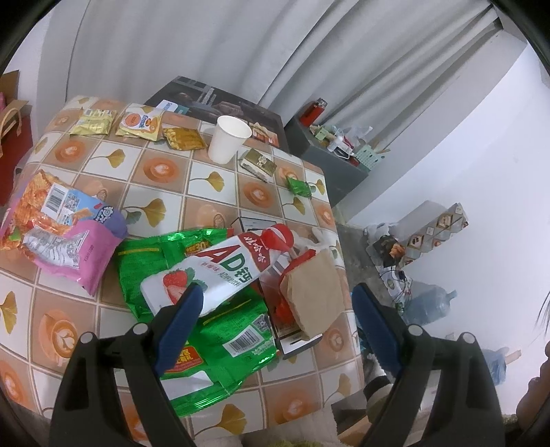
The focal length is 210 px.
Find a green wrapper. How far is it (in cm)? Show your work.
Pixel: (298, 188)
Edge pixels: (287, 184), (311, 192)
Size in pixels = sqrt((311 - 287)**2 + (192 - 184)**2) = 25 px
Physical size ~ 6.2 cm
Distance from the camera = focal length * physical size / size in pixels = 210 * 6.2 / 25 = 52.1 cm
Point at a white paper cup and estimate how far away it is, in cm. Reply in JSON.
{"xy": [220, 149], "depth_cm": 38.3}
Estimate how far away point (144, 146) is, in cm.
32.5
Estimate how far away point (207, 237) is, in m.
0.279
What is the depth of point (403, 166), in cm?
117.9
